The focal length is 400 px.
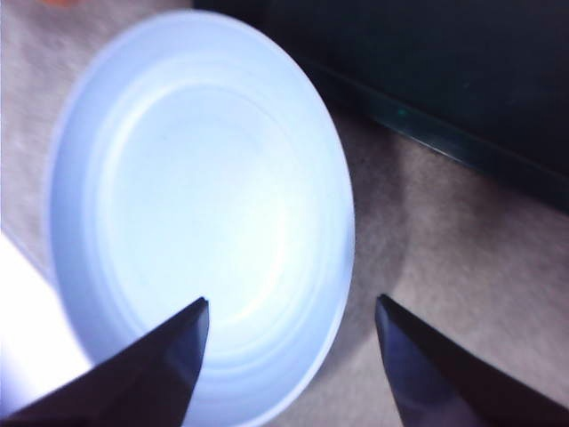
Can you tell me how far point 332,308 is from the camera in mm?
164

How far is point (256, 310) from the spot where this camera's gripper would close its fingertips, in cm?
7.9

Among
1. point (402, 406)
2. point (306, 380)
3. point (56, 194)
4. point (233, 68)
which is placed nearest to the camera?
point (402, 406)

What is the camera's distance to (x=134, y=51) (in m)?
0.198

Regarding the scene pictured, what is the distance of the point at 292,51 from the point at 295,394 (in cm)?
14.9

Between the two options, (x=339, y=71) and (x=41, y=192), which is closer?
(x=339, y=71)

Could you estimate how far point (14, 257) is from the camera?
0.315 metres

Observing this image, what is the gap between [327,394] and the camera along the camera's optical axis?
0.606 feet

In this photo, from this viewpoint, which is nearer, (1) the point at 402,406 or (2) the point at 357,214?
(1) the point at 402,406

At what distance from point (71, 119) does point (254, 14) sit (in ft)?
0.376

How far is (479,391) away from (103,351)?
0.683 ft

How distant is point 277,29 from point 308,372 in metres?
0.152

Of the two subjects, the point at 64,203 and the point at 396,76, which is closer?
the point at 396,76

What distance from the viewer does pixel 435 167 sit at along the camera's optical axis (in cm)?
15.8

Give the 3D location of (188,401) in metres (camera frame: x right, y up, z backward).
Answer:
(-0.027, -0.049, -0.105)

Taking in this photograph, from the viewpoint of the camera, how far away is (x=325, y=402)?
18.6cm

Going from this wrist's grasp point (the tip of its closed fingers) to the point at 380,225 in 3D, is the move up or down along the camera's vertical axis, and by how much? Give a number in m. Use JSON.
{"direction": "up", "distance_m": 0.024}

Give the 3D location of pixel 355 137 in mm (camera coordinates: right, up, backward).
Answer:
(28, 33, -174)

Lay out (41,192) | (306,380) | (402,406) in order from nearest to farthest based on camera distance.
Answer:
(402,406) → (306,380) → (41,192)

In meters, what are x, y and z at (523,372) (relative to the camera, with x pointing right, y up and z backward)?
(0.083, -0.058, -0.145)

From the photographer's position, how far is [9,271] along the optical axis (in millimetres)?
318

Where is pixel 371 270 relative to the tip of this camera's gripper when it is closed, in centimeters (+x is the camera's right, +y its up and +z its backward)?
(3.3, 0.4, -4.9)

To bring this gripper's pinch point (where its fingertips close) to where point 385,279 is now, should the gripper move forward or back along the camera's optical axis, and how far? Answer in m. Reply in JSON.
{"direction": "forward", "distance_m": 0.046}

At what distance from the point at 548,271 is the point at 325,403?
0.110 m

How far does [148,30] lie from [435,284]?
0.557 ft

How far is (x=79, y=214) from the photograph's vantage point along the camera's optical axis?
23.8 centimetres

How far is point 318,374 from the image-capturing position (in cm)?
18.7
